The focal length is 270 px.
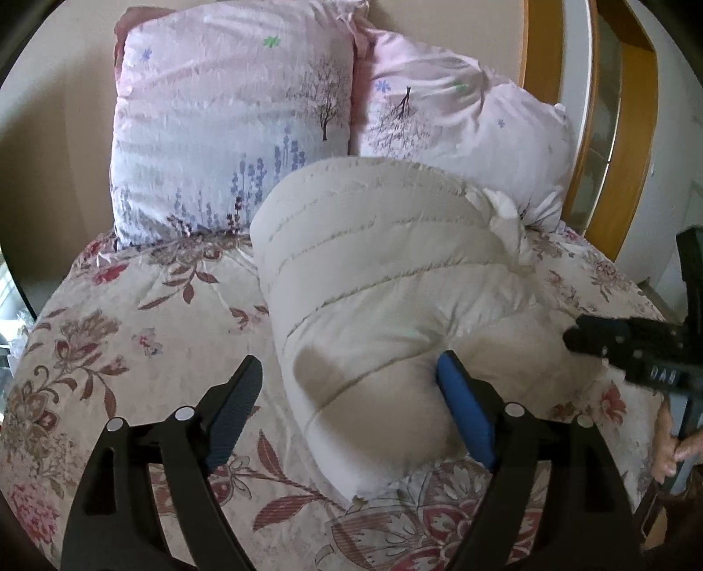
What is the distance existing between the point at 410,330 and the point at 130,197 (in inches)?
16.14

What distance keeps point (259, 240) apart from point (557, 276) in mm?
430

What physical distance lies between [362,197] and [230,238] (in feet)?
0.752

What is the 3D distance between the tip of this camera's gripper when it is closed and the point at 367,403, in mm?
34

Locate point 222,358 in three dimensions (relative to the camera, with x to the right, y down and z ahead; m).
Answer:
(-0.107, 0.061, 0.205)

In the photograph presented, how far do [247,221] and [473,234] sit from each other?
286 mm

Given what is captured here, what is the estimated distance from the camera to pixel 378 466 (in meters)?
0.082

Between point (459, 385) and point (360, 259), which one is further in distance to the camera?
point (360, 259)

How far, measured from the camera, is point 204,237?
13.29 inches

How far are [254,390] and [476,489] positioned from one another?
6.23 inches

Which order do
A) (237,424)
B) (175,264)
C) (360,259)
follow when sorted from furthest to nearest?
(175,264) → (360,259) → (237,424)

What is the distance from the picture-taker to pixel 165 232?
323 mm

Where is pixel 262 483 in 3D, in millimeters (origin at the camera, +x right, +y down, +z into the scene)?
(-55, 125, 130)

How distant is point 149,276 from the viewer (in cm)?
27.7

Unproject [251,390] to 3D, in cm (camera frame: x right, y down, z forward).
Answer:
(-3.9, 4.2, 9.7)

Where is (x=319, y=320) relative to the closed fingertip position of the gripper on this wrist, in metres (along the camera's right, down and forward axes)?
(-0.015, -0.017, 0.002)

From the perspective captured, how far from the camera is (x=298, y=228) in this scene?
18.6cm

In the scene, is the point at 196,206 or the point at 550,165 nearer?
the point at 196,206

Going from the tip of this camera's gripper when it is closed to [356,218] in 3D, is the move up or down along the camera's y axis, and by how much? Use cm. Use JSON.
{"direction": "up", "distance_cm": 7.9}

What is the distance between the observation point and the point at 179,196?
0.303 meters

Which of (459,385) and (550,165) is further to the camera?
(550,165)

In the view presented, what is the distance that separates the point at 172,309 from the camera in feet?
0.786

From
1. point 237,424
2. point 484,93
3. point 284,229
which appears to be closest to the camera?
point 237,424

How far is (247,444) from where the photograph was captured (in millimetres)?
150

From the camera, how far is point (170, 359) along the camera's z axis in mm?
193

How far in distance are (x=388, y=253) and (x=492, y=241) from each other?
0.093 metres

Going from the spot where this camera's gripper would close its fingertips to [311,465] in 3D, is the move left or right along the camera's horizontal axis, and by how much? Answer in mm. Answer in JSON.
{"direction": "left", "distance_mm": 24}
